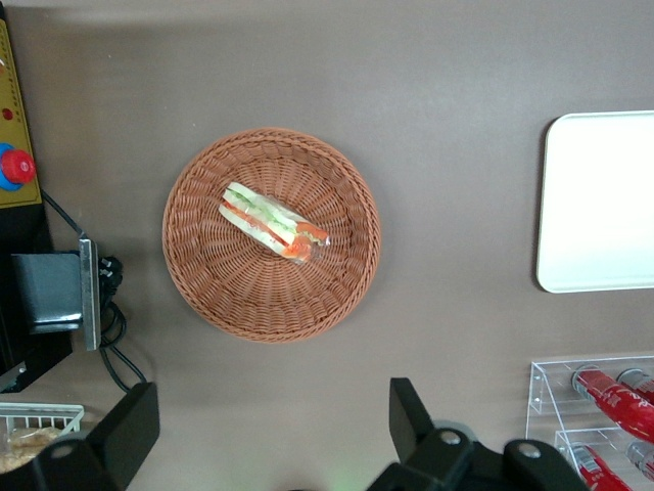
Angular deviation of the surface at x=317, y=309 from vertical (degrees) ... 43
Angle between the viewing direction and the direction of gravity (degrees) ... 11
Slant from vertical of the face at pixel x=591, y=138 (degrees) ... 89
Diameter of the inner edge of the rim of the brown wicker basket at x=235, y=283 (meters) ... 0.275
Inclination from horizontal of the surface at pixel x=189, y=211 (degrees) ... 44
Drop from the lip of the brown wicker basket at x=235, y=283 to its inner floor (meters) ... 0.046
